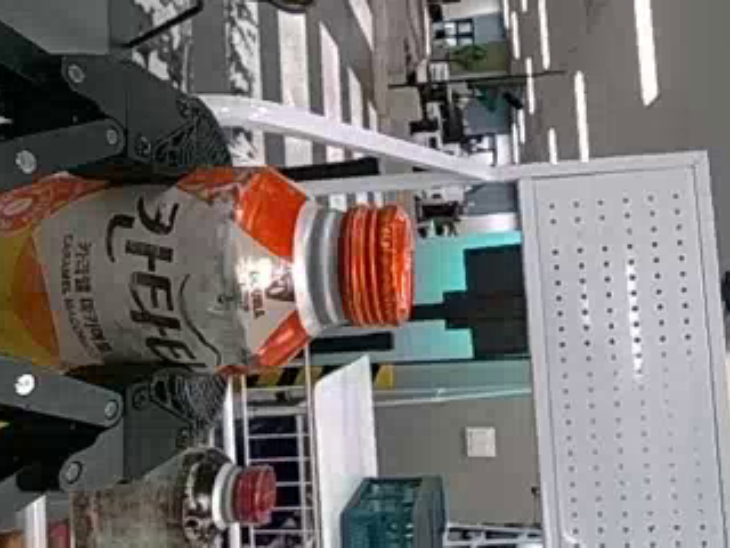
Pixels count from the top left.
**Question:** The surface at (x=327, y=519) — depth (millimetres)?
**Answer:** 1245

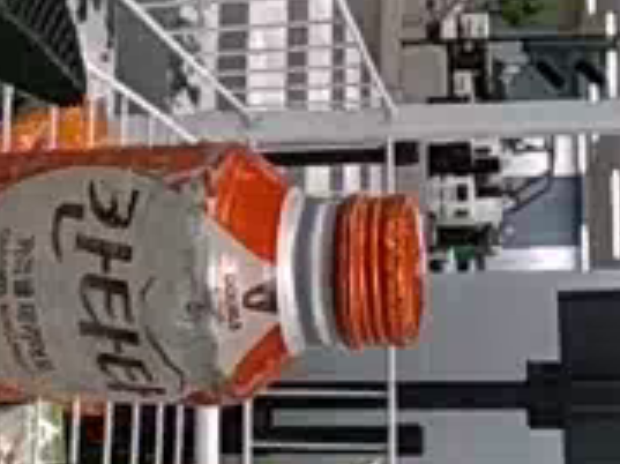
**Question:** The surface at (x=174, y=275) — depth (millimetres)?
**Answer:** 164

